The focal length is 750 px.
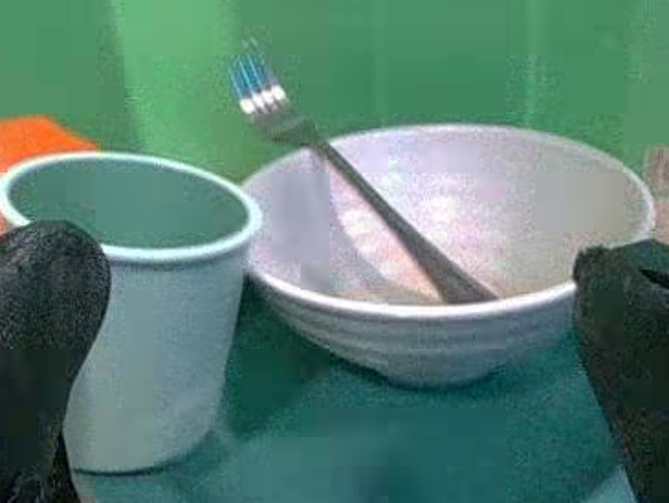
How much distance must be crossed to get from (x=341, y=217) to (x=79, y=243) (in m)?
0.232

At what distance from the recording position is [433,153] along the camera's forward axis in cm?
33.1

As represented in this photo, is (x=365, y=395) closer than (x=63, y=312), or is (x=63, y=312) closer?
(x=63, y=312)

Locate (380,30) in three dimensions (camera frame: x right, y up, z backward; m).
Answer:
(0.024, 0.118, -0.396)

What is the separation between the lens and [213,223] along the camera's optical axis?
9.74 inches

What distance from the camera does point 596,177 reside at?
0.297 m

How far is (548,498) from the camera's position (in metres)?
0.234

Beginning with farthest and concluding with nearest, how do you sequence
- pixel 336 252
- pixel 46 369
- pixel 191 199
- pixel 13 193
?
pixel 336 252, pixel 191 199, pixel 13 193, pixel 46 369

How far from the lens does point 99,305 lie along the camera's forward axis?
0.099 meters

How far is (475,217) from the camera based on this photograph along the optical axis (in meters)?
0.326

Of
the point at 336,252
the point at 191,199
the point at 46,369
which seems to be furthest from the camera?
the point at 336,252

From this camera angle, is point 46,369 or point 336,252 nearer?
point 46,369

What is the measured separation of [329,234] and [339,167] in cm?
2.9

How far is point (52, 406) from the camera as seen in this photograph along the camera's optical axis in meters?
0.081

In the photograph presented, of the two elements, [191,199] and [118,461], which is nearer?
[118,461]

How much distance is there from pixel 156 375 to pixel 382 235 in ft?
0.477

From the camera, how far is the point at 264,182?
29.5 centimetres

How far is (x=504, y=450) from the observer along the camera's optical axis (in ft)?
0.828

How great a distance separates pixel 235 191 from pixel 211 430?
82 millimetres

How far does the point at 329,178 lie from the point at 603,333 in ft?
0.758

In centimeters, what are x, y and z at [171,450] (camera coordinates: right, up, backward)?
(-4.8, -5.9, -22.1)

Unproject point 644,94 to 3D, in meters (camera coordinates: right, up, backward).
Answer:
(0.157, 0.080, -0.387)
